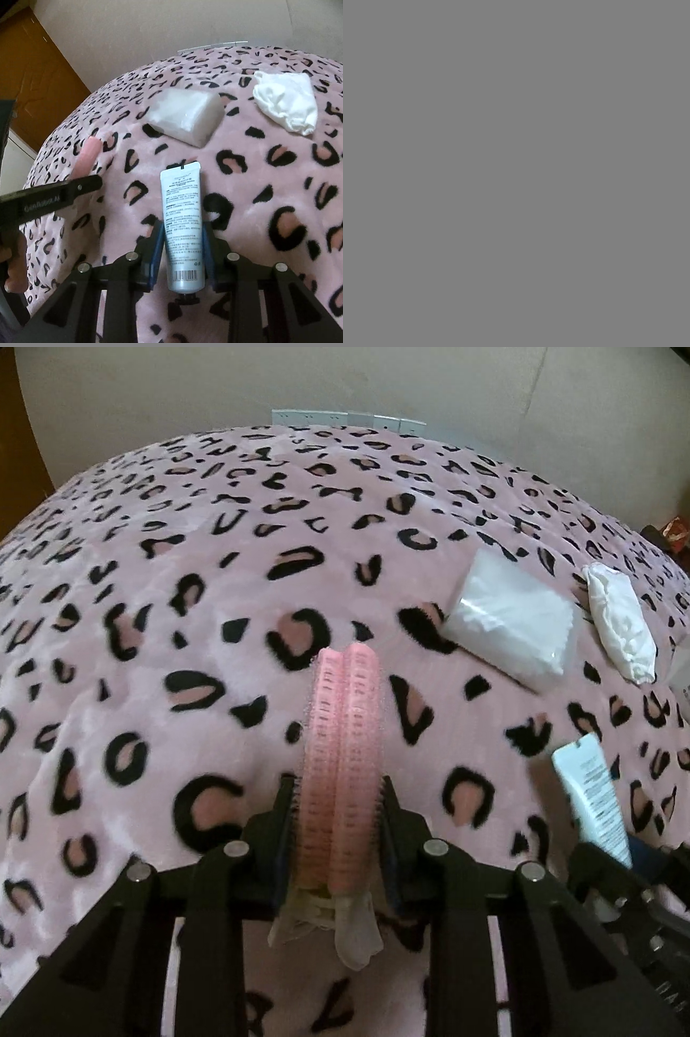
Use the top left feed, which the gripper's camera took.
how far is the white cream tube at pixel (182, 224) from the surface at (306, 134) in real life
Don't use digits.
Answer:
sixteen centimetres
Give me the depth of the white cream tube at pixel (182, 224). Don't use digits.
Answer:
ten centimetres
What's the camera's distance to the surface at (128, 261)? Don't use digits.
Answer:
seven centimetres
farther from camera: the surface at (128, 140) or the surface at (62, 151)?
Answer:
the surface at (62, 151)
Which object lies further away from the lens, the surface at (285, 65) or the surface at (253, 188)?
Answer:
the surface at (285, 65)
